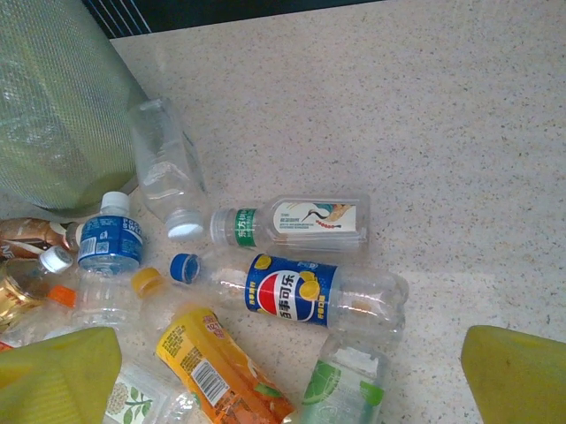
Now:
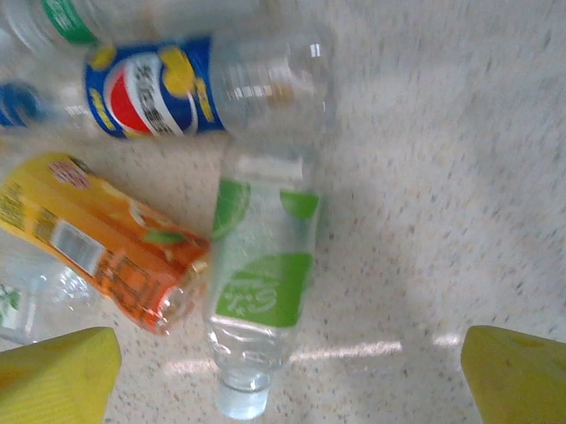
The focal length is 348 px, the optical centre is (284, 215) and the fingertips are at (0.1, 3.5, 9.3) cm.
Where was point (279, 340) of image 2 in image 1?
out of view
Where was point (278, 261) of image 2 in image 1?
out of view
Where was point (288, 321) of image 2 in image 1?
out of view
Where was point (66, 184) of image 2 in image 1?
[211, 333]
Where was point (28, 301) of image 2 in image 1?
[154, 412]
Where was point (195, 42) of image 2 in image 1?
[323, 271]
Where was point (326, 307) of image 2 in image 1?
out of view
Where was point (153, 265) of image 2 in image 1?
[260, 411]
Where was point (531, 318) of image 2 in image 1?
out of view
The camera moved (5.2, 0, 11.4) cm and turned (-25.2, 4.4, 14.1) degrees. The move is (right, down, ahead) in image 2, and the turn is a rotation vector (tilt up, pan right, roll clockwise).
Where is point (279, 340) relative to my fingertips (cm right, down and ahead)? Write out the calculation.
Same point in image 1: out of view, so can't triangulate
Estimated depth ≈ 18.3 cm
Right of the camera = (x - centre x) × depth / focal length = (279 - 284) × 18.3 / 348 = -0.3 cm
Down from the camera = (y - centre y) × depth / focal length = (340 - 215) × 18.3 / 348 = 6.6 cm
From the fingertips = (right, down, depth) - fingertips = (-0.3, 6.6, 18.3) - (0.1, 3.5, 9.3) = (-0.4, 3.1, 9.0) cm
Between the fingers? no
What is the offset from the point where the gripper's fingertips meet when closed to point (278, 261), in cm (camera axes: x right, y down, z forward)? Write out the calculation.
Same point in image 1: out of view, so can't triangulate
Estimated depth ≈ 17.7 cm
Right of the camera = (x - centre x) × depth / focal length = (278 - 284) × 17.7 / 348 = -0.3 cm
Down from the camera = (y - centre y) × depth / focal length = (261 - 215) × 17.7 / 348 = 2.3 cm
From the fingertips = (right, down, depth) - fingertips = (-0.3, 2.3, 17.7) - (0.1, 3.5, 9.3) = (-0.4, -1.2, 8.4) cm
Between the fingers? no
